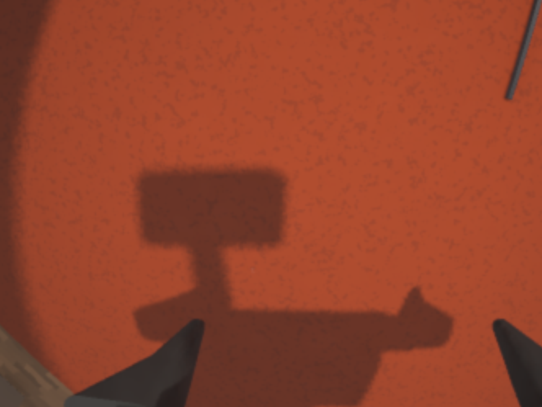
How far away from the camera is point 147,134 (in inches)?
8.54

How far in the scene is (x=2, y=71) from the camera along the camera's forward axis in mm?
211

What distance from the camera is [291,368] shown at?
0.882 feet

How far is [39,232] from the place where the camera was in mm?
251

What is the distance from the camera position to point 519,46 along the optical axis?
0.576 ft

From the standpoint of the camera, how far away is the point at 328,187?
0.217 meters

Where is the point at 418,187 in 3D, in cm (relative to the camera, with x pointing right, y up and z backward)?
(7.1, 0.8, -21.0)

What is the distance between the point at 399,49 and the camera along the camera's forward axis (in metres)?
0.186

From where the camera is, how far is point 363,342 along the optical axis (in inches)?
9.98

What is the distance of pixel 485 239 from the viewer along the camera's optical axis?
21.7cm

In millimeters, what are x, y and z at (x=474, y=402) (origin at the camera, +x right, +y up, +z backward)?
(137, -136, -267)
